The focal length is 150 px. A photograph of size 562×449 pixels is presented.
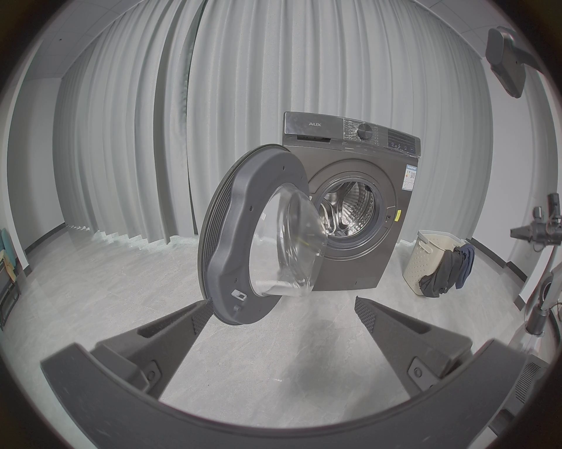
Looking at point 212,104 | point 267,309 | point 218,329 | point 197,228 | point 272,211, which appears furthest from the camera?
point 197,228

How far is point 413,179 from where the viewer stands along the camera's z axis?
0.52 meters

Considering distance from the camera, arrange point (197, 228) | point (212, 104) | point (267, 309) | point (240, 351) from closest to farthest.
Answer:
1. point (267, 309)
2. point (240, 351)
3. point (212, 104)
4. point (197, 228)

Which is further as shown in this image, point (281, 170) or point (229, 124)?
point (229, 124)

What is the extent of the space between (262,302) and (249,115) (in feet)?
3.58

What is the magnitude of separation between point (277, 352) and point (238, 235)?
0.56 meters

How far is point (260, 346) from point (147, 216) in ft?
4.15

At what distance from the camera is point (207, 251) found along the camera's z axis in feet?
0.69

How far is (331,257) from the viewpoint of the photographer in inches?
27.22

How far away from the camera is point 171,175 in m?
1.02

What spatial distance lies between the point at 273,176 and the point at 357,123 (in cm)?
44.5

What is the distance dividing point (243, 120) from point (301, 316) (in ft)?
4.06

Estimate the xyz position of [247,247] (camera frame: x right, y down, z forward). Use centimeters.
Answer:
(-5.5, 4.0, 25.0)

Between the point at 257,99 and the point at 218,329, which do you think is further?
the point at 257,99

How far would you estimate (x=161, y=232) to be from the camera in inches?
42.99

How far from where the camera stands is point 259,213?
0.26m

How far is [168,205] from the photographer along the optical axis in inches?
42.41

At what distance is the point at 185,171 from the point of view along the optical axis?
1.02 metres

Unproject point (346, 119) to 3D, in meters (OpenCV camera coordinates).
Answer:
(0.238, -0.376, 0.459)

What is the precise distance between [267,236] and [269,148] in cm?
16.6

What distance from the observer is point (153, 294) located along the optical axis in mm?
666

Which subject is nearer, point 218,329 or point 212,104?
point 218,329

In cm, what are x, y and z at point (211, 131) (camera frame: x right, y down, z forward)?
(-49.6, -66.1, 92.9)
